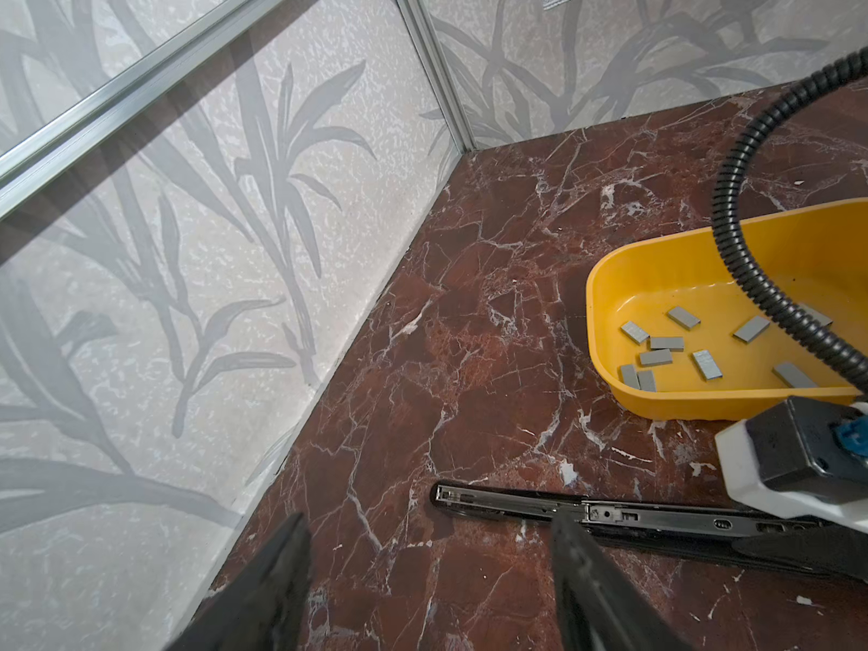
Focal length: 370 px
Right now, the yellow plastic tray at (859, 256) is 444 mm from the gripper tips.
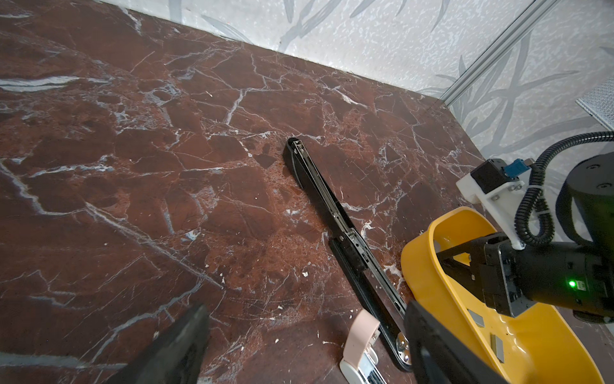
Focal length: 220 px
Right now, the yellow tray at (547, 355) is 400 mm from the gripper tips.
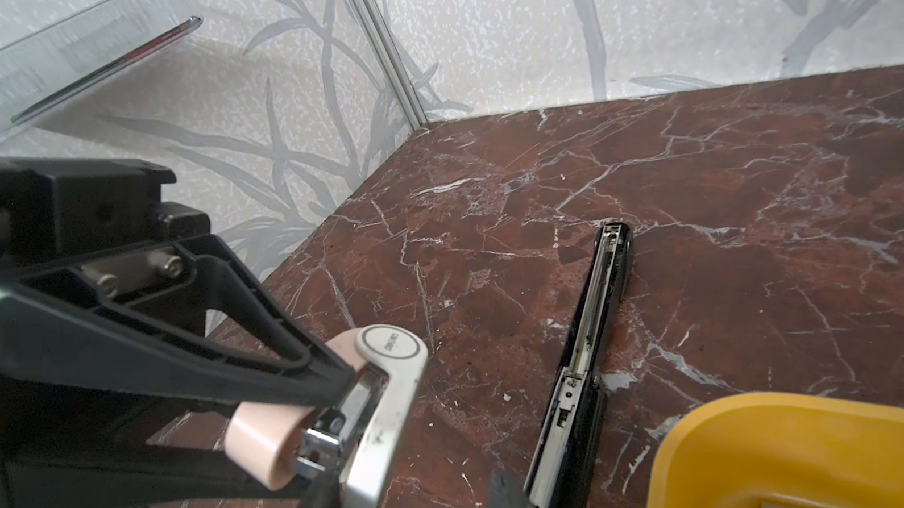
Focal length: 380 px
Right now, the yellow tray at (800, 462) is 200 mm from the gripper tips.
